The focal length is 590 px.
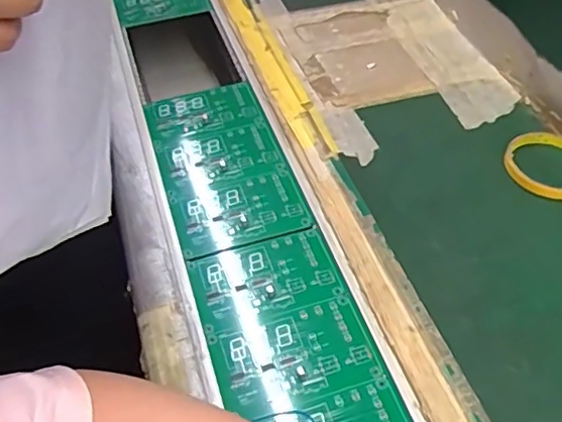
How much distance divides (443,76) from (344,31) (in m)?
0.155

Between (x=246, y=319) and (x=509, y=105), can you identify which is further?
(x=509, y=105)

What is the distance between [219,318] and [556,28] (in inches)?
98.41

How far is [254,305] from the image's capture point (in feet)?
1.632

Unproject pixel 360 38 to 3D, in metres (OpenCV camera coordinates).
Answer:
(0.105, -0.227, 0.773)

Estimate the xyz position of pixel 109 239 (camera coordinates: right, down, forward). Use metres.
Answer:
(-0.155, 0.026, 0.527)

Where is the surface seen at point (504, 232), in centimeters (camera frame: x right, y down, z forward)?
(20.6, 2.0, 54.1)

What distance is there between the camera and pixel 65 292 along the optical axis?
506 mm

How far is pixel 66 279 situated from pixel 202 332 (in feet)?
0.443

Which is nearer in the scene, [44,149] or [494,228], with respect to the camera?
[44,149]

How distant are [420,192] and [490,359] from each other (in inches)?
7.18

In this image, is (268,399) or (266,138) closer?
(268,399)

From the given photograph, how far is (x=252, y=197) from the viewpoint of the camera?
0.584 meters

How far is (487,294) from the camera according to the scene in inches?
19.69

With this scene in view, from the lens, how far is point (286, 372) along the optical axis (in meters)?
0.455

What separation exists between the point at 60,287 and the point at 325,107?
0.342m

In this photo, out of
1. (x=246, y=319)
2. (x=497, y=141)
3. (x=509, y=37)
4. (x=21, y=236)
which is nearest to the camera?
(x=21, y=236)

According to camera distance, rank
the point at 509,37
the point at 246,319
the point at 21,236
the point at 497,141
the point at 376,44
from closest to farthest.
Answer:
the point at 21,236 → the point at 246,319 → the point at 497,141 → the point at 509,37 → the point at 376,44

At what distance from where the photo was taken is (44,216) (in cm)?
40.8

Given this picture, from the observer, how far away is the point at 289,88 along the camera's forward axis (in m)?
0.688

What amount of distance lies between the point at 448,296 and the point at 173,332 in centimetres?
23.0

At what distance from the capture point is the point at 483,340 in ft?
1.524

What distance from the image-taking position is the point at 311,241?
0.543 metres
